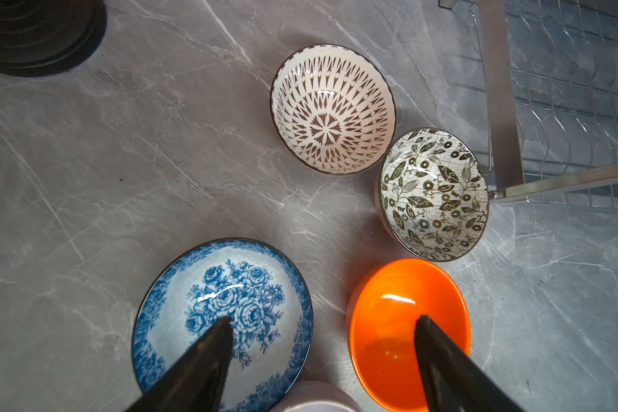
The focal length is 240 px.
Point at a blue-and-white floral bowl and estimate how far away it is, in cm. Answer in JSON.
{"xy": [234, 276], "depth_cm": 21.2}
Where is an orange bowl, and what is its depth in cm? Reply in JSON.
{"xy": [408, 289], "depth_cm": 22.7}
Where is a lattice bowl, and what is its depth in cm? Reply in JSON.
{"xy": [331, 96], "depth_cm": 25.2}
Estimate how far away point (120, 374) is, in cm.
19.3
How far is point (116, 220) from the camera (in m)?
0.207
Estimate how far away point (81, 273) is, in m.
0.196
